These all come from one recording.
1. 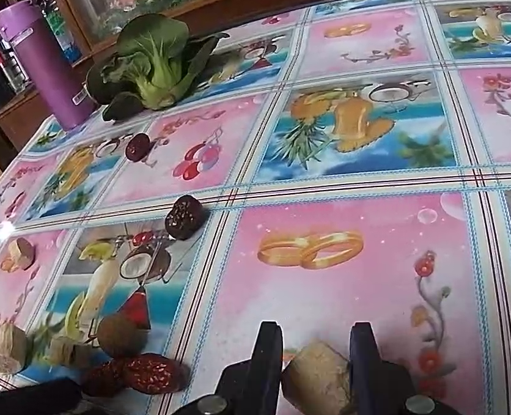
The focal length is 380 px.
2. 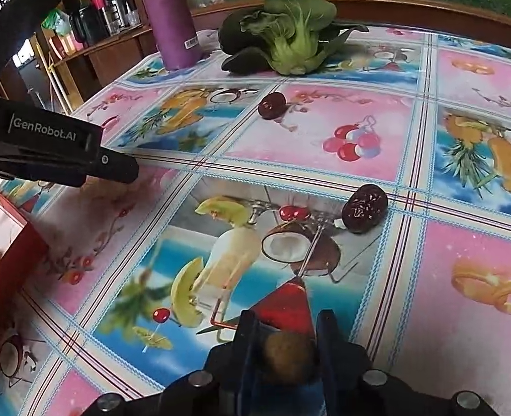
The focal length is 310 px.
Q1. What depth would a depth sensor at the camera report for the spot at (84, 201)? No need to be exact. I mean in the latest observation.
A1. 23 centimetres

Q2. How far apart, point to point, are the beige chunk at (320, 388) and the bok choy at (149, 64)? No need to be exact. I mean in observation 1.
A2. 36 centimetres

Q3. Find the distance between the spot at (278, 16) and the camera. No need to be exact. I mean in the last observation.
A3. 27 centimetres

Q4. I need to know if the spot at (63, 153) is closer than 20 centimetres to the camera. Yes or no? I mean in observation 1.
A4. No

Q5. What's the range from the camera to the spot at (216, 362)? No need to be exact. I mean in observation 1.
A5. 16 centimetres

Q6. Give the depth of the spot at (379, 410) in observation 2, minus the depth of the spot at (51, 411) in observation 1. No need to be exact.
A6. -9 centimetres

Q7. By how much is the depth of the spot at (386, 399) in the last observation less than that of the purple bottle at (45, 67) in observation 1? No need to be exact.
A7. 39 centimetres

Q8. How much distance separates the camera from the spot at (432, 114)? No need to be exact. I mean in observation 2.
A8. 22 centimetres

